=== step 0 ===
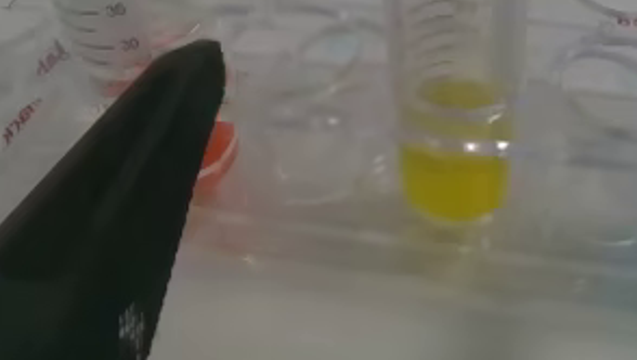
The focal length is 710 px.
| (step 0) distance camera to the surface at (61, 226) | 8.8 centimeters |
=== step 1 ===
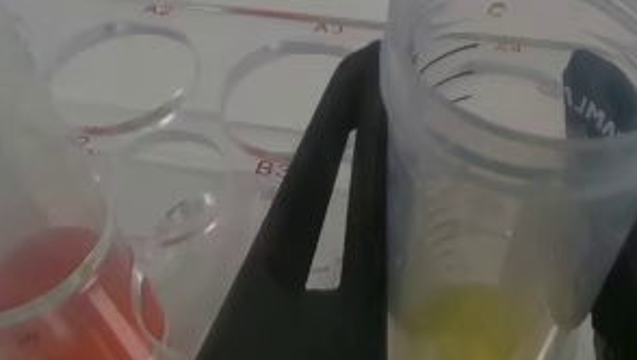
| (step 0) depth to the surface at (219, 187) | 20.3 centimeters |
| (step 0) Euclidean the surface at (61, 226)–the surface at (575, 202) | 15.2 centimeters |
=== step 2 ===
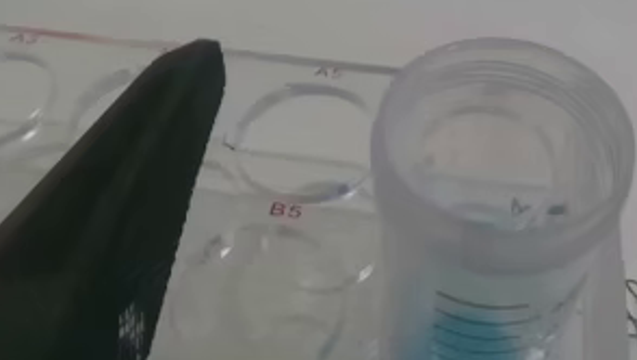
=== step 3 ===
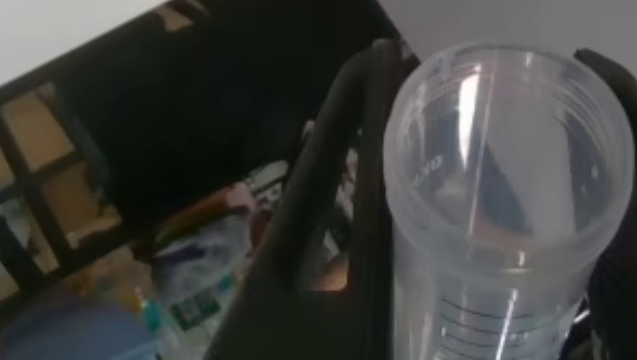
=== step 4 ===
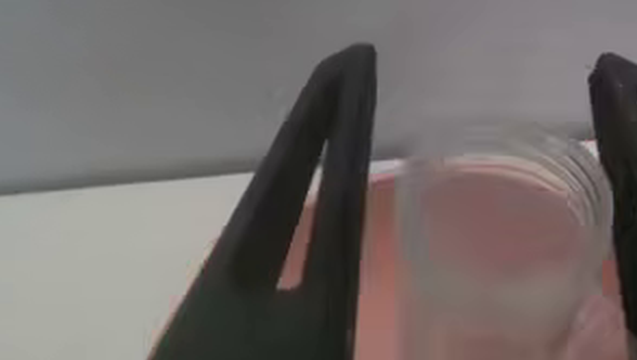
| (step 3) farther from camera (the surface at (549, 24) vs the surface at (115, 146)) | the surface at (115, 146) |
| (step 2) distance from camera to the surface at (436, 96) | 22.6 centimeters |
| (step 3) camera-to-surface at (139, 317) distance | 99.0 centimeters |
